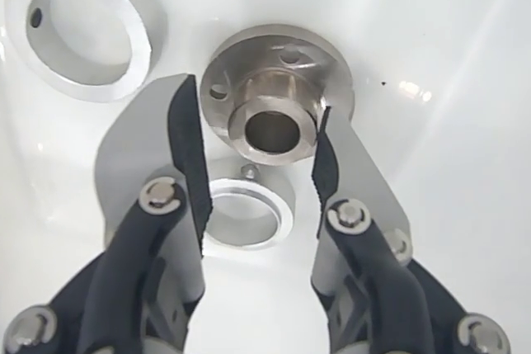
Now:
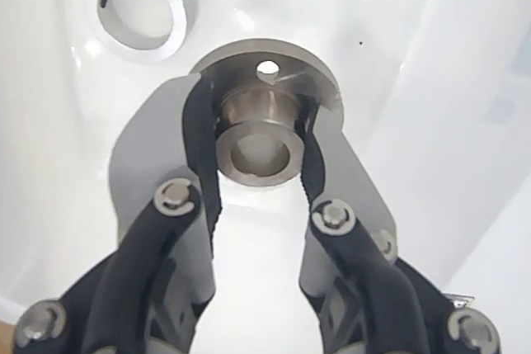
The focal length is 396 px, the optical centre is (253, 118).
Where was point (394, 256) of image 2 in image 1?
on the gripper
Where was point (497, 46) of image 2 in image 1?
out of view
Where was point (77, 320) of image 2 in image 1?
on the gripper
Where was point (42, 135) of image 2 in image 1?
out of view
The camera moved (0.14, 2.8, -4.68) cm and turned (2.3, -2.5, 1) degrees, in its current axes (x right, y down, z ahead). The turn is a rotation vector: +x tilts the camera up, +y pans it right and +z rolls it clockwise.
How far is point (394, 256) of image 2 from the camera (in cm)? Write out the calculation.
Match in image 1: it moves with the camera, so can't triangulate
Depth ≈ 8.4 cm
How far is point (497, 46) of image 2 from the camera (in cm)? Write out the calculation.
Match in image 1: out of view, so can't triangulate
Depth ≈ 17.8 cm
